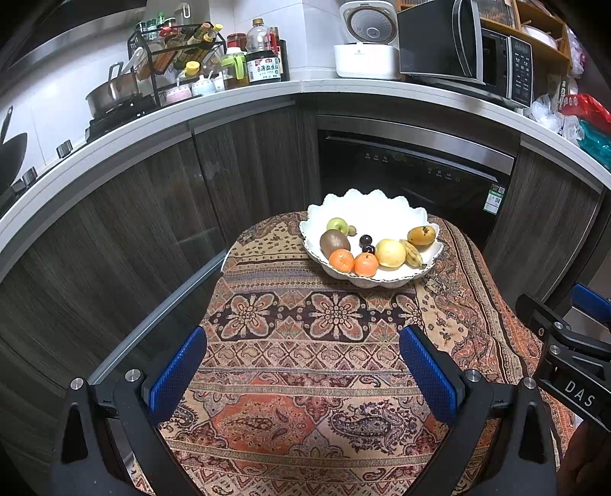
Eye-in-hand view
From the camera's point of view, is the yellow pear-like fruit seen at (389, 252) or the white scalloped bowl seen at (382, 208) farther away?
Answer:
white scalloped bowl
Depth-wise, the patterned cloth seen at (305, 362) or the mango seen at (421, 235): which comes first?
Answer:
patterned cloth
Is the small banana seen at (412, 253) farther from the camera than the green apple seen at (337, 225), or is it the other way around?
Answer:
green apple
